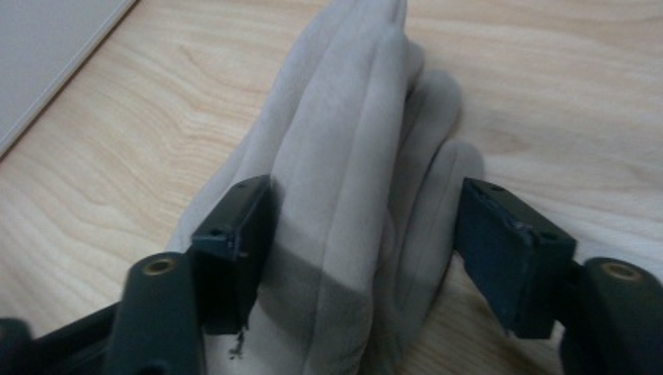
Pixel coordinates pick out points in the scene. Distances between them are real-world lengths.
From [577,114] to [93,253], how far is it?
0.205 metres

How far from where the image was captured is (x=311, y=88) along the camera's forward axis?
0.101 meters

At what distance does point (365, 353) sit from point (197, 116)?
138mm

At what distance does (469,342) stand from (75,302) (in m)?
0.159

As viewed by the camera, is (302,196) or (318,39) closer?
(302,196)

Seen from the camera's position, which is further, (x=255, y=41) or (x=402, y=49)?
(x=255, y=41)

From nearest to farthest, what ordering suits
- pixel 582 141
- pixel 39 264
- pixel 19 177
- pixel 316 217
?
pixel 316 217 → pixel 582 141 → pixel 39 264 → pixel 19 177

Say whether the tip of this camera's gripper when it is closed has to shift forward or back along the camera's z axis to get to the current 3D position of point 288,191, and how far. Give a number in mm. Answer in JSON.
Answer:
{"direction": "back", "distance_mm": 23}

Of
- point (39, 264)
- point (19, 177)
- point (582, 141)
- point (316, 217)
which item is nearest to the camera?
point (316, 217)

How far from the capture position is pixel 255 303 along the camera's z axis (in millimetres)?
84

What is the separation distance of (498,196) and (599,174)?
0.049 metres

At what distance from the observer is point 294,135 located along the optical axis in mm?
97

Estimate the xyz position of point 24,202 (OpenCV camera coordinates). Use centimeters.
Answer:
(-16.9, 0.8, 18.6)

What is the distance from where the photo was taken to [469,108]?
0.125 m

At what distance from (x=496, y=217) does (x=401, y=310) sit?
0.034m

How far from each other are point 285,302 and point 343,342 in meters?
0.016

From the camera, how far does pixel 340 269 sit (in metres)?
0.076

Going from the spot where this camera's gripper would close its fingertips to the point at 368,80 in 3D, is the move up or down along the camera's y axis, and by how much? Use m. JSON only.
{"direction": "up", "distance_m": 0.035}

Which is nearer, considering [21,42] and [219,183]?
[219,183]

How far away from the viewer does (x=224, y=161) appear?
0.151 m

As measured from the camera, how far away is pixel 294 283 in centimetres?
8.0

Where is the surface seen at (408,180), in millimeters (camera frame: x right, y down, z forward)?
(22, -2, 98)

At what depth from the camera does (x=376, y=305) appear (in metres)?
0.087

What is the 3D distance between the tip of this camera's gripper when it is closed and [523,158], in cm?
5.8

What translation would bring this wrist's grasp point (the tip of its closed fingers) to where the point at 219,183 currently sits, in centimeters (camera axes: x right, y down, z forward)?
(-5.1, -0.8, 1.8)

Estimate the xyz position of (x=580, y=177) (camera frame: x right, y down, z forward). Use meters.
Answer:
(0.078, -0.003, 0.105)

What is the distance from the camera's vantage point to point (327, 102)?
9.4 cm
